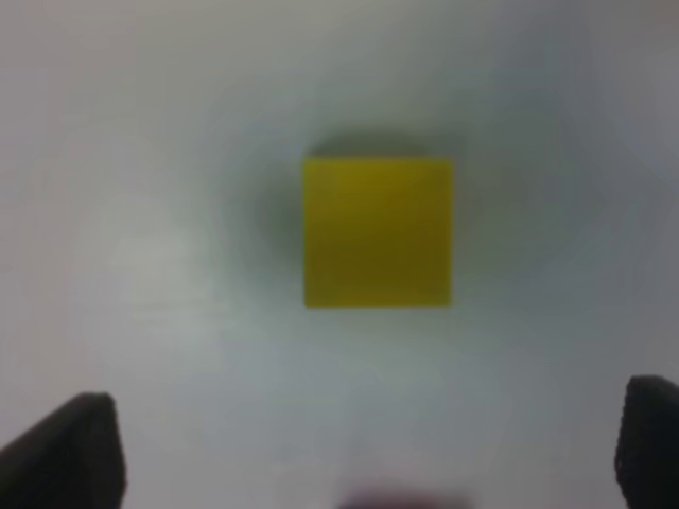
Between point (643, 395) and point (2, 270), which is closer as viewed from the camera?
point (643, 395)

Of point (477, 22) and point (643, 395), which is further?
point (477, 22)

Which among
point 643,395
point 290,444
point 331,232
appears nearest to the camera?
point 643,395

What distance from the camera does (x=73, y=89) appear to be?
17.1 centimetres

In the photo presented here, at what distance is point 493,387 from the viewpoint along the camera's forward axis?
0.615 ft

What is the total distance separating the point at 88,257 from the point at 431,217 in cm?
9.5

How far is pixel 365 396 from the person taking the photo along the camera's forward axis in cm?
18.6

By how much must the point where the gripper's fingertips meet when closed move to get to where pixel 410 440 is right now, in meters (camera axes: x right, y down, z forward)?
(0.017, 0.024, 0.069)

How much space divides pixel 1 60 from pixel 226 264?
0.257 feet

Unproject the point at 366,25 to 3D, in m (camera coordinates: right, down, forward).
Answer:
(0.006, -0.060, 0.170)

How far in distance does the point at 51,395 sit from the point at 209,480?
51mm

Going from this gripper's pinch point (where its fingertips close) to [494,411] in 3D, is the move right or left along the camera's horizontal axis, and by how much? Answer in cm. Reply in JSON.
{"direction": "right", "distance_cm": 4.2}

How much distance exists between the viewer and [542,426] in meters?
0.190

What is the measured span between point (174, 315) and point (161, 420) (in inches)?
1.22

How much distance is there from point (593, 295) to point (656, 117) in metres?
0.052

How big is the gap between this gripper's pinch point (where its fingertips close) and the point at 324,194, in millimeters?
54

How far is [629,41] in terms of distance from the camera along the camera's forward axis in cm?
17.4

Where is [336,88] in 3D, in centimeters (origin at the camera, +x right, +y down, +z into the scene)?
(-0.1, -4.5, 17.3)

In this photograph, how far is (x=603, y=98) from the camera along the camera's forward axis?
0.576 feet

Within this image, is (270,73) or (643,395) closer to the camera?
(643,395)

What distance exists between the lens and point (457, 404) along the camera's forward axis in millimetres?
188

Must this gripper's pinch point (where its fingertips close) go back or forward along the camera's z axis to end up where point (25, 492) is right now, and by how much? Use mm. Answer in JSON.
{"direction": "back", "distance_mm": 32}

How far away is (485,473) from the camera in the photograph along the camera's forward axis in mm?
191

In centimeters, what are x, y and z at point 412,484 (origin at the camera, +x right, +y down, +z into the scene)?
(2.1, 6.7, 19.1)

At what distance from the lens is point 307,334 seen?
0.183 meters

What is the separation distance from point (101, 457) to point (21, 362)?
0.087 m

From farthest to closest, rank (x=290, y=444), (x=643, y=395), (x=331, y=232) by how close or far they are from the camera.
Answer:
(x=290, y=444) > (x=331, y=232) > (x=643, y=395)
